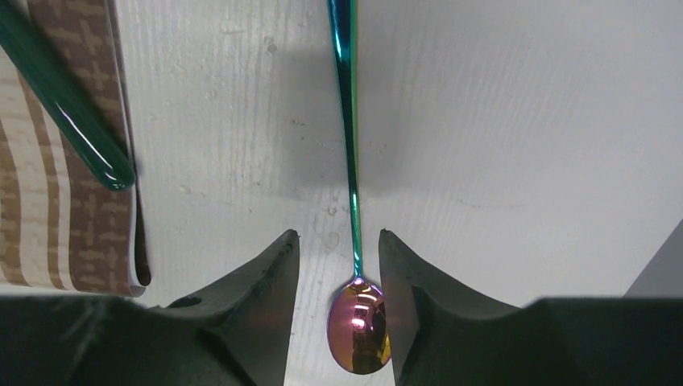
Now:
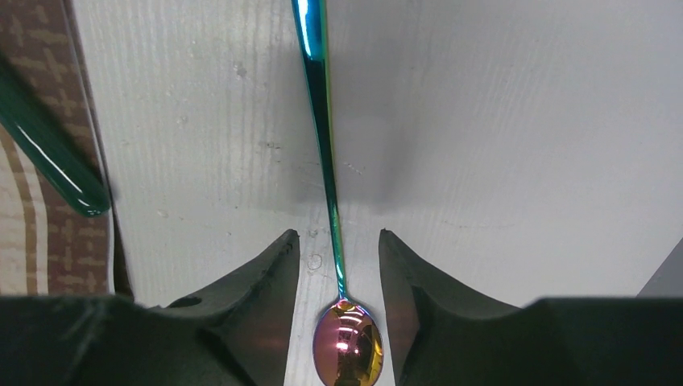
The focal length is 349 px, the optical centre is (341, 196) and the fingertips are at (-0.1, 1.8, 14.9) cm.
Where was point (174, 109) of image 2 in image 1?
[203, 84]
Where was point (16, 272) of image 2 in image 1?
[37, 246]
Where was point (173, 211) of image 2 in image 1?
[195, 187]
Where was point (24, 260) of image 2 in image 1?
[46, 235]
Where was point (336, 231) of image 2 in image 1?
[355, 209]
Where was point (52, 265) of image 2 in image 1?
[74, 240]
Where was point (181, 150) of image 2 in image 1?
[207, 126]
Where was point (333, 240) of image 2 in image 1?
[352, 219]
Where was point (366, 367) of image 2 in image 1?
[381, 343]
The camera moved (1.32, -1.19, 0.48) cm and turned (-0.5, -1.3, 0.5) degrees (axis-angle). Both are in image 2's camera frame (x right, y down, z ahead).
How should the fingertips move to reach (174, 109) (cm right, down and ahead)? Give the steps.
Match in image 1: (203, 84)
Lens distortion: small
With the camera's turn undone = (203, 84) rotated by (0.5, 1.3, -0.5) degrees = (211, 83)
Disparity in x = 211 - 174 = 37 px
Pixels from centre = 211 - 341 = -130 px
Depth = (focal length * move right - pixels from centre * move ahead) / disparity = (349 * 1.32 - (-130) * 0.48) / 37 = (460.68 - (-62.4)) / 37 = 523.08 / 37 = 14.1 cm
Right of the camera = (x - centre x) * depth / focal length = (174 - 341) * 14.1 / 349 = -6.7 cm
Down from the camera = (y - centre y) * depth / focal length = (109 - 196) * 14.1 / 349 = -3.5 cm
Offset = (right, down, depth) - fingertips = (-6.7, -3.5, 14.1) - (-0.1, 1.8, 14.9) = (-6.6, -5.3, -0.8) cm
Would closing now pinch that exact spot? no
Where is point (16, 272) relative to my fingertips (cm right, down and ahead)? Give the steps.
Match in image 1: (37, 246)
Lens distortion: small
With the camera's turn undone = (37, 246) rotated by (0.5, 1.3, -0.5) degrees = (51, 245)
Disparity in x = 51 - 16 = 35 px
Pixels from centre = 51 - 341 = -290 px
Depth = (focal length * move right - pixels from centre * move ahead) / disparity = (349 * 1.32 - (-290) * 0.48) / 35 = (460.68 - (-139.2)) / 35 = 599.88 / 35 = 17.1 cm
Right of the camera ~ -16.1 cm
Down from the camera ~ 3.8 cm
Offset = (right, down, depth) - fingertips = (-16.1, 3.8, 17.1) - (-0.1, 1.8, 14.9) = (-16.0, 2.0, 2.2) cm
Would closing now pinch that exact spot? no
